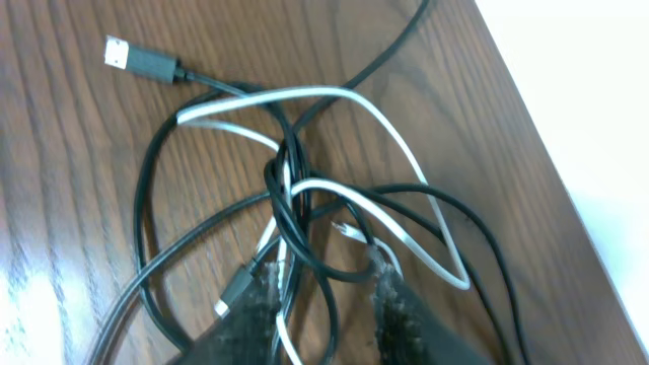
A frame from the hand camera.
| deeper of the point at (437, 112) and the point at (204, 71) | the point at (437, 112) |
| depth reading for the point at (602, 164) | 9 inches |
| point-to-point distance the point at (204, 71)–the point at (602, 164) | 11 inches |
